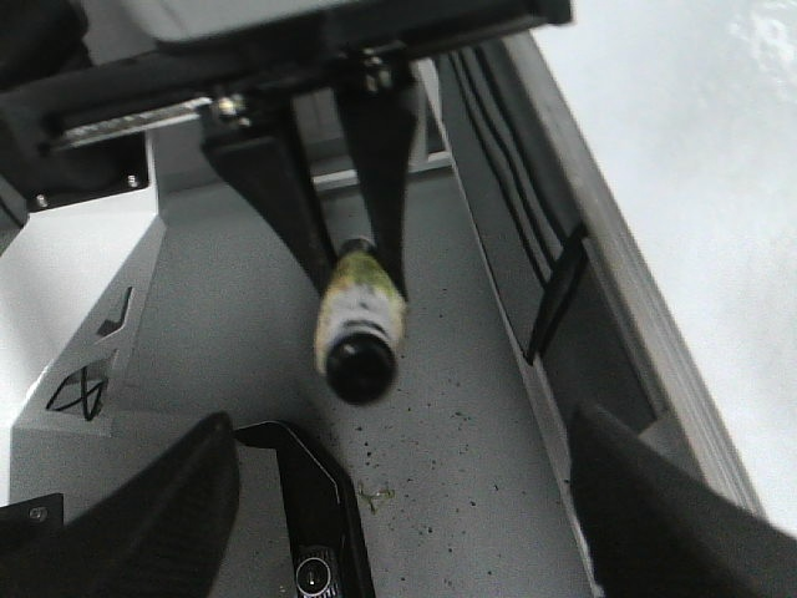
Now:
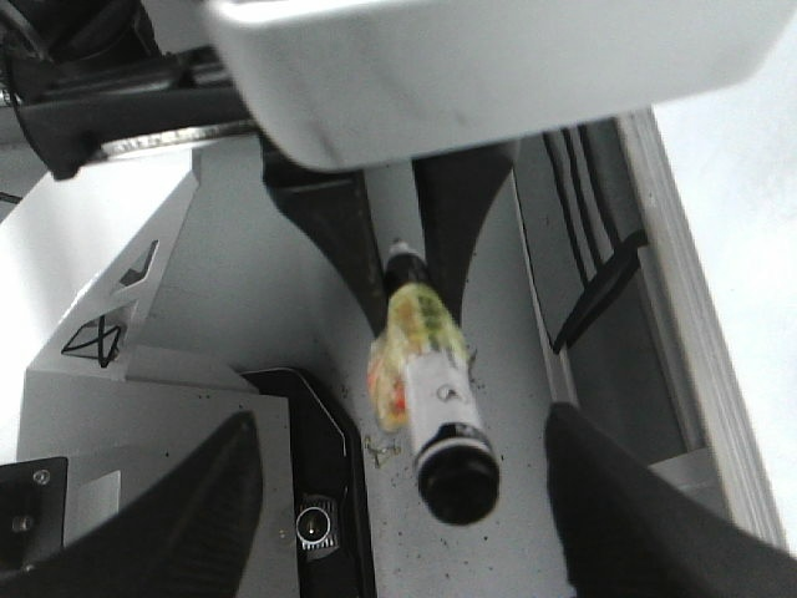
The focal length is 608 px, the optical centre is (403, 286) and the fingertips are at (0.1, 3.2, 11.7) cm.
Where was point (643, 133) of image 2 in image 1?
[561, 123]
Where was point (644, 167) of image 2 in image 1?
[567, 151]
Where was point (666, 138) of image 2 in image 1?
[580, 121]
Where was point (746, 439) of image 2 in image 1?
[699, 390]
